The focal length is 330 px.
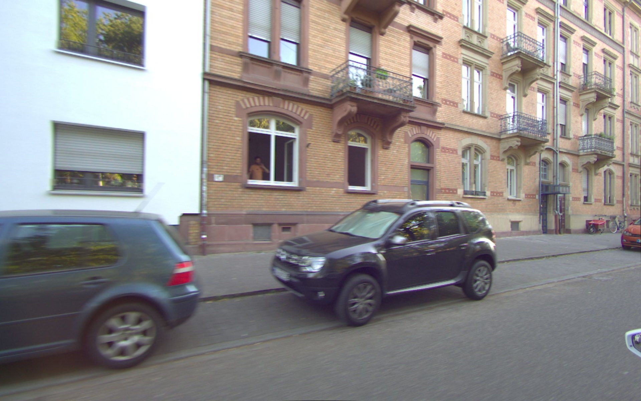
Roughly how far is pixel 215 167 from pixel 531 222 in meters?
16.4

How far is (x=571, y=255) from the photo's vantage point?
10.8 metres

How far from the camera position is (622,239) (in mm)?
13087

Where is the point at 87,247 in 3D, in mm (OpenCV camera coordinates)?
(-2236, 405, 3130)

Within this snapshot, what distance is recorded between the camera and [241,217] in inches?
367

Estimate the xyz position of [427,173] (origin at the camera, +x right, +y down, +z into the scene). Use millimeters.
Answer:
(4345, -1186, 13635)

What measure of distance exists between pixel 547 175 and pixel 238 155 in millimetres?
17644

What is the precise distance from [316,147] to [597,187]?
2147cm

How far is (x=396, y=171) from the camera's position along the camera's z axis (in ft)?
41.1

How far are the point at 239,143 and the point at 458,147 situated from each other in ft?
32.0

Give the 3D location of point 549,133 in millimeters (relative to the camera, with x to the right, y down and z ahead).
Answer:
(12707, -3765, 18488)

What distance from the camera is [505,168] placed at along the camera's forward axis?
16.7 m

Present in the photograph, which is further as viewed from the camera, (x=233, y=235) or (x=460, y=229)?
(x=233, y=235)

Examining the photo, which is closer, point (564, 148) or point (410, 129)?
point (410, 129)

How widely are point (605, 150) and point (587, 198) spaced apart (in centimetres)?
301

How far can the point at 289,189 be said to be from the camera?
10209 millimetres

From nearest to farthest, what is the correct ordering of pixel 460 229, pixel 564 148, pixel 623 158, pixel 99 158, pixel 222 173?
pixel 460 229, pixel 99 158, pixel 222 173, pixel 564 148, pixel 623 158

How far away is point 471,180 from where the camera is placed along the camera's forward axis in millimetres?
15008

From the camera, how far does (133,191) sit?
25.8 feet

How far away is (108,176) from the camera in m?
8.02

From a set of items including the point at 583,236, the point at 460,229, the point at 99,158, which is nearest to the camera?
the point at 460,229

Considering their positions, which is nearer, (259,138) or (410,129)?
(410,129)

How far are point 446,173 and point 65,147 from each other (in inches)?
506
